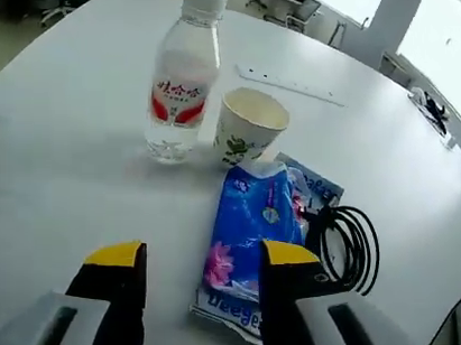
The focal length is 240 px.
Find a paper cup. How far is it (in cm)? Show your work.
Position in the image: (268, 119)
Edge pixels: (217, 153), (269, 96)
Size in the image = √((269 − 217)² + (153 − 96)²) = 77 px
True size ≈ 8.6 cm
Distance from the camera = focal length × true size / size in the image = 240 × 8.6 / 77 = 26.8 cm
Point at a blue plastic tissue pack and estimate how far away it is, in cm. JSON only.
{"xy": [266, 195], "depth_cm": 21.7}
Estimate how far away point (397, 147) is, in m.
0.464
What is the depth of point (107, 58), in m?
0.383
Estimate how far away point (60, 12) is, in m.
2.237
